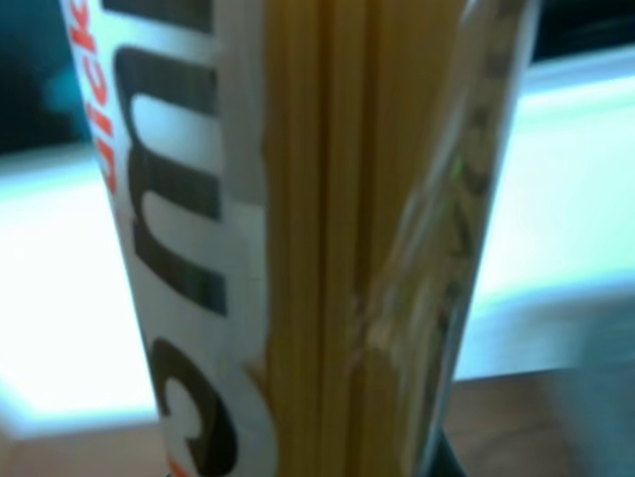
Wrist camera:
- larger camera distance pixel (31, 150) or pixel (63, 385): pixel (63, 385)
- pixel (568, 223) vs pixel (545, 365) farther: pixel (545, 365)
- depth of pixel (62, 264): 44 cm
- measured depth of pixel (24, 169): 41 cm
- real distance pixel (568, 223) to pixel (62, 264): 49 cm
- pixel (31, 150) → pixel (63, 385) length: 31 cm
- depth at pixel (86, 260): 44 cm
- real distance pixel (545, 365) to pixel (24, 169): 63 cm
